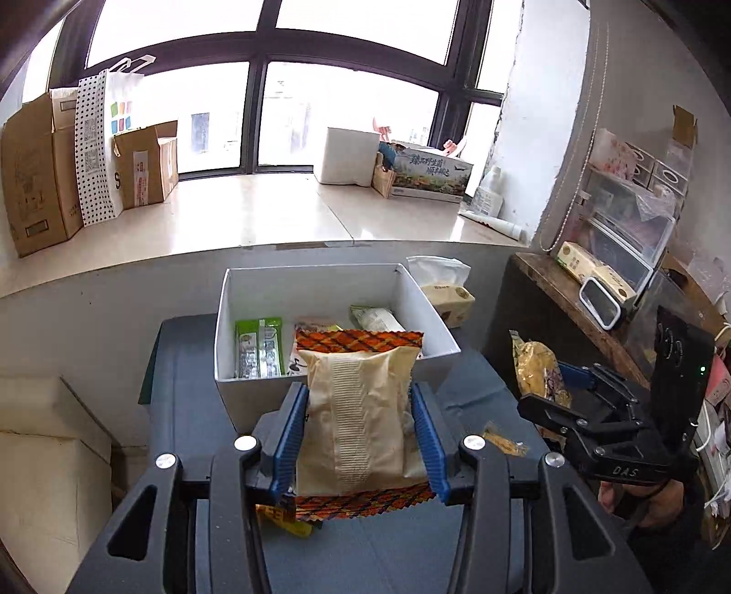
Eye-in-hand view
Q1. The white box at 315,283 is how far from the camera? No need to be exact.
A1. around 448 millimeters

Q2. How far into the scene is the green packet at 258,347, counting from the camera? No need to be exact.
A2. around 410 millimeters

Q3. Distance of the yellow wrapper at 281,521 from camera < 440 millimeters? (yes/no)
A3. yes

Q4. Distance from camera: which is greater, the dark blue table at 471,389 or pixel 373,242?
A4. pixel 373,242

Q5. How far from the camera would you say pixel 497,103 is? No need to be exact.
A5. around 680 millimeters

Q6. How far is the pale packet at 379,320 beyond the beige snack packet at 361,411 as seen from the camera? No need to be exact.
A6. around 339 millimeters

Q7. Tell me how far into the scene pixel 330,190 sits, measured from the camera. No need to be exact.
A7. around 725 millimeters

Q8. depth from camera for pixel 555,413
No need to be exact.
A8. around 146 millimeters

